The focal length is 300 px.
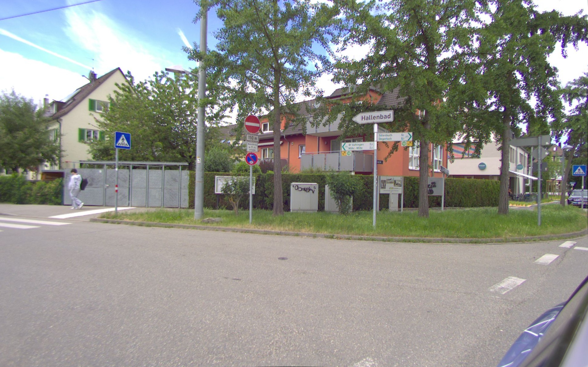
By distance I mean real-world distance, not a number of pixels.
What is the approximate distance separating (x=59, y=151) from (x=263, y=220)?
2439cm

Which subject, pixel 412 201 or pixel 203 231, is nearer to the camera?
pixel 203 231

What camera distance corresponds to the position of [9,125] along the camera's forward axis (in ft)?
74.5

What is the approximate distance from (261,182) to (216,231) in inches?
266

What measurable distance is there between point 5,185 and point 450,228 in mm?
21776

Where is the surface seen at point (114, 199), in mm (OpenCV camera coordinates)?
(-8849, 968, 15278)

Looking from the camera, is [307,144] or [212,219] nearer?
[212,219]

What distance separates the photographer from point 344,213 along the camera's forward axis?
37.4 feet

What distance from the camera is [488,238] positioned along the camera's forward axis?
8.55m

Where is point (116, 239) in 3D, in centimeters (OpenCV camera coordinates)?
(-445, 145, 777)

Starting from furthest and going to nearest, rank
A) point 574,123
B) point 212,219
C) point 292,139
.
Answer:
point 292,139
point 574,123
point 212,219

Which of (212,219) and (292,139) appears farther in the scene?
(292,139)

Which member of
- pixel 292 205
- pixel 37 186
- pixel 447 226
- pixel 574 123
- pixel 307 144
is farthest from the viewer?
pixel 307 144

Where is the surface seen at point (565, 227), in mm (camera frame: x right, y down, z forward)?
(9132, 1527, 10070)

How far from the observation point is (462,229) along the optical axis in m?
8.86

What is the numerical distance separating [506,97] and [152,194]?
1601 cm

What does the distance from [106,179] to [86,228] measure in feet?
22.9

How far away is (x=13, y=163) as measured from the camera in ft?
72.9

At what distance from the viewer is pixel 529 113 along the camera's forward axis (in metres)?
13.3

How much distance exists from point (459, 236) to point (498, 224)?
6.71ft

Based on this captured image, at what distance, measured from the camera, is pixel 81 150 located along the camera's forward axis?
28.1m

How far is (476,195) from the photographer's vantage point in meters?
19.4

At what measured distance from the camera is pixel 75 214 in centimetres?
1260
